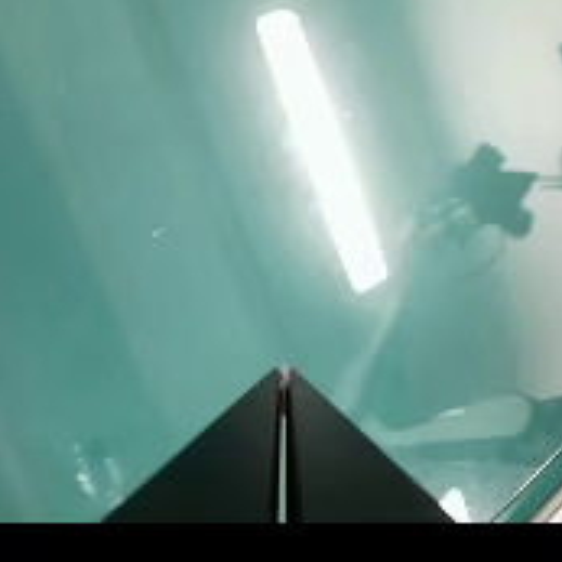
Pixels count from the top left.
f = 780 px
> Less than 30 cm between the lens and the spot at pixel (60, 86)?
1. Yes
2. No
2
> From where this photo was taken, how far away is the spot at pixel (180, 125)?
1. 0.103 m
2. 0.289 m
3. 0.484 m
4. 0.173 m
3
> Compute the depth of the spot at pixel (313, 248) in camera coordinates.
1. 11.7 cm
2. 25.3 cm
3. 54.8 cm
3
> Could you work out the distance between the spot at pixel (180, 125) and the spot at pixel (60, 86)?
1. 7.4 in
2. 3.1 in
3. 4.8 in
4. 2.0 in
2
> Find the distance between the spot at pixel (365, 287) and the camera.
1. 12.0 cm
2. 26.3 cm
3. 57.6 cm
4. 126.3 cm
3
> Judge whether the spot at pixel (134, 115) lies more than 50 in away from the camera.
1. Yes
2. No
2
